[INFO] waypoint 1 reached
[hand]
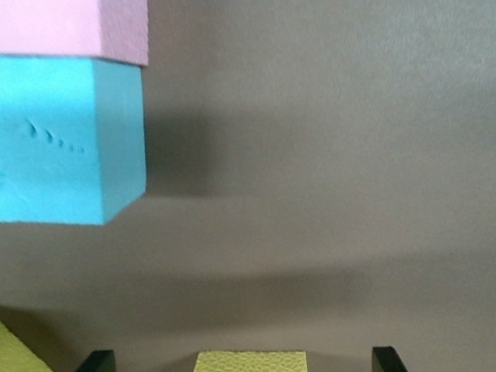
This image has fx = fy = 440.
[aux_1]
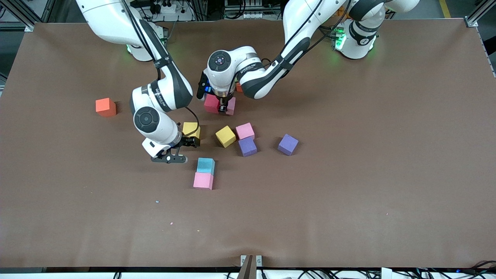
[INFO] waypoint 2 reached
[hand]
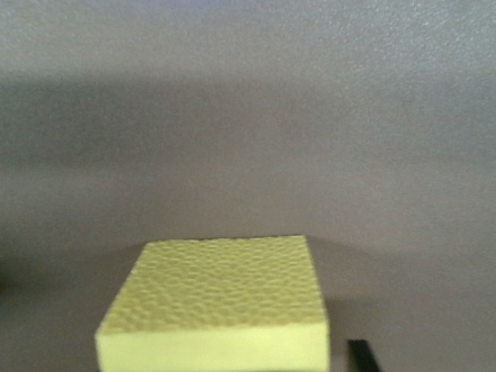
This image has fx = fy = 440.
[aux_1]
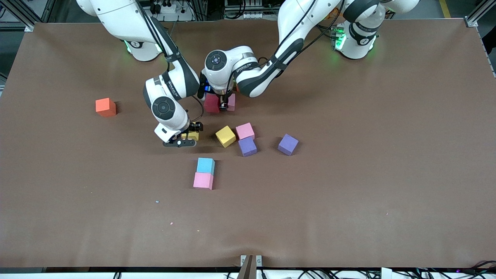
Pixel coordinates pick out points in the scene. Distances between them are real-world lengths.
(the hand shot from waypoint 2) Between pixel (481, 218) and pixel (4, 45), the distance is 18.1 centimetres.
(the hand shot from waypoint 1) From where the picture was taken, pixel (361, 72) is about 20.5 centimetres away.
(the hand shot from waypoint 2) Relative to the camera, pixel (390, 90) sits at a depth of 15.0 centimetres.
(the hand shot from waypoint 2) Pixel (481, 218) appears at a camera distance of 16.3 centimetres.
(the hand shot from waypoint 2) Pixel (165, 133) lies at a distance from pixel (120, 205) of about 3.2 centimetres.
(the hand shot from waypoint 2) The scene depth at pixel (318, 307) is 11.5 centimetres.
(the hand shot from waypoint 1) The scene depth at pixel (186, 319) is 23.9 centimetres.
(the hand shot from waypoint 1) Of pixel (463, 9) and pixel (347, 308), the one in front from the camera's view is pixel (463, 9).
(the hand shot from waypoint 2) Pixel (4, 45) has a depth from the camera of 14.8 centimetres.
